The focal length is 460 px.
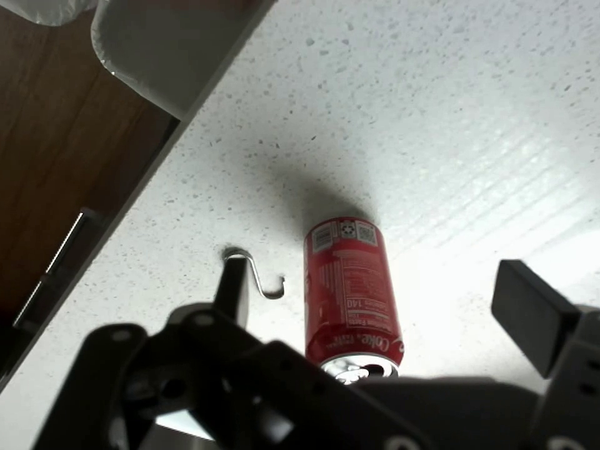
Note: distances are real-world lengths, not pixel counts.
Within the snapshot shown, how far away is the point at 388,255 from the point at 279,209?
0.349 feet

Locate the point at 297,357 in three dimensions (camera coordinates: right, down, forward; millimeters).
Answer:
(-1, 27, 94)

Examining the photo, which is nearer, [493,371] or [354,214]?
[354,214]

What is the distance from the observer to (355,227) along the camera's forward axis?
345 millimetres

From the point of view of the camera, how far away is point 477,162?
32.5cm

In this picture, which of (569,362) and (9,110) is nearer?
(569,362)

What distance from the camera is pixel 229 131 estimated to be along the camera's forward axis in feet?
0.999

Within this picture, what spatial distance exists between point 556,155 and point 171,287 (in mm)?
328

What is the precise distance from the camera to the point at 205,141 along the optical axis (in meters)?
0.310

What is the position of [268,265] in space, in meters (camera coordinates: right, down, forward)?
(-0.028, 0.036, 0.399)

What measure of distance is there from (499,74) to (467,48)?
28 mm

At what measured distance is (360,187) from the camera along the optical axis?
0.339 metres

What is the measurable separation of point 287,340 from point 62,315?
230mm

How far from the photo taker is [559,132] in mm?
308

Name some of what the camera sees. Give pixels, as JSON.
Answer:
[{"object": "little S-shaped hook", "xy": [255, 273]}]

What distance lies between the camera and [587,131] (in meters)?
0.308

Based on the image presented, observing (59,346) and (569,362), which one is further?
(59,346)

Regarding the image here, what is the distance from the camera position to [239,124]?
0.987 ft
